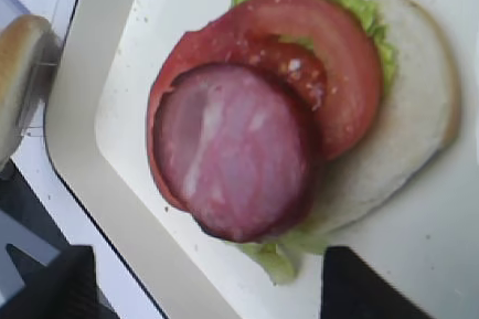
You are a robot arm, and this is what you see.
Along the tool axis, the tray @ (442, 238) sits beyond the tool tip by 43 mm.
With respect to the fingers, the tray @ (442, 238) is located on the right.
